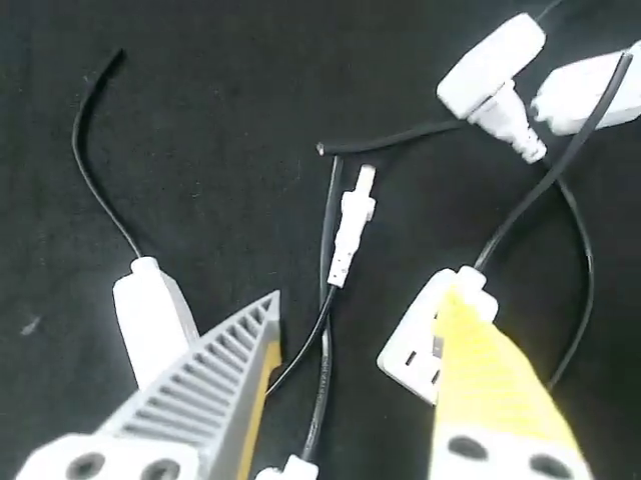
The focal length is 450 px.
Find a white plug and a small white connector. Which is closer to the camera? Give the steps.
White plug: at (477, 89), depth ≈ 21.4 cm
Small white connector: at (357, 204), depth ≈ 19.3 cm
Comparison: 19.3 < 21.4
Answer: small white connector
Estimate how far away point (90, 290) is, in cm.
19.3
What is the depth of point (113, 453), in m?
0.072
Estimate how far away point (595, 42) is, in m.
0.251
